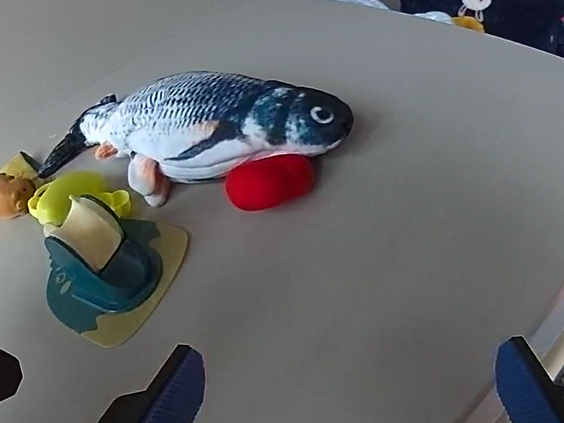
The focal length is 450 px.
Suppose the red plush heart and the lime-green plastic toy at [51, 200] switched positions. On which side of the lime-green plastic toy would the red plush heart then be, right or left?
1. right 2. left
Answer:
2
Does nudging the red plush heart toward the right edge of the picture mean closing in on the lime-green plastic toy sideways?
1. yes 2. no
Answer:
2
